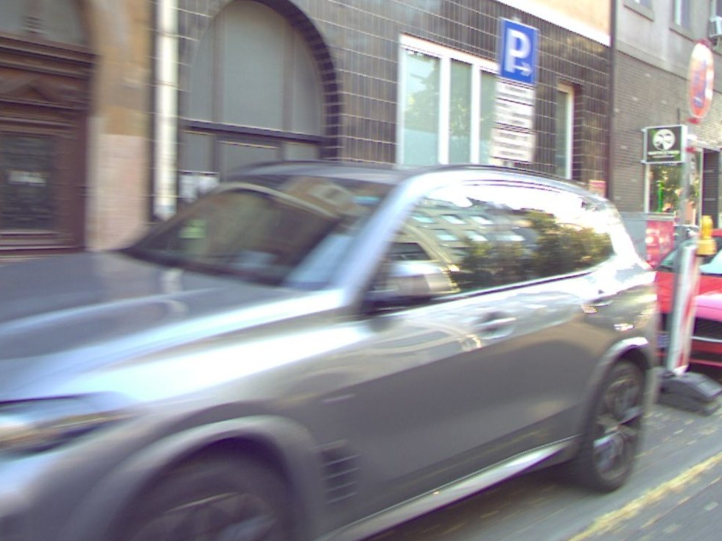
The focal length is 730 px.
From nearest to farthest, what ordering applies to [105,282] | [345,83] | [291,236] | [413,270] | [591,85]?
[105,282] < [413,270] < [291,236] < [345,83] < [591,85]

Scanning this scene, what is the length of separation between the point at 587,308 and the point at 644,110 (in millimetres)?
12554

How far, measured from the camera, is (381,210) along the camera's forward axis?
10.2 ft

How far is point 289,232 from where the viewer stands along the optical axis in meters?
4.56

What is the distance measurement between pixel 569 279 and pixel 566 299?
0.69 feet

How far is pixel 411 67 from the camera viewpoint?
978 cm

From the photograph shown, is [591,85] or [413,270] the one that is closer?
[413,270]

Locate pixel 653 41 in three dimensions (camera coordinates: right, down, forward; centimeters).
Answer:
(588, -453, 1568)

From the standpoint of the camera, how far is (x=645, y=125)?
1533 cm

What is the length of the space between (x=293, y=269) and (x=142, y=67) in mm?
4366

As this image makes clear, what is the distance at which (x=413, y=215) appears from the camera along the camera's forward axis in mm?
3090

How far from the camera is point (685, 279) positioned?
26.5ft

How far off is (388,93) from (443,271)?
6658 mm

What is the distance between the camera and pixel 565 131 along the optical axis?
44.7ft

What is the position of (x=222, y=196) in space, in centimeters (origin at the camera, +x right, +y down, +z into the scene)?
(-78, -40, 404)

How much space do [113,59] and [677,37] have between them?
45.7 ft

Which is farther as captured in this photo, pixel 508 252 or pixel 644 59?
pixel 644 59

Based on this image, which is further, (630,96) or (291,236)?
(630,96)

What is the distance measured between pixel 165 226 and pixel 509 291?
1.79 meters

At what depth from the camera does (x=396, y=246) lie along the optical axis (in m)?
3.02

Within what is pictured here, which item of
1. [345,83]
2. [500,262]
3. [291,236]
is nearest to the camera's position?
[500,262]

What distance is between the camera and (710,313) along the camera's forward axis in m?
7.63

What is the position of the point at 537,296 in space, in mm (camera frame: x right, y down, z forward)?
(817, 114, 3638)
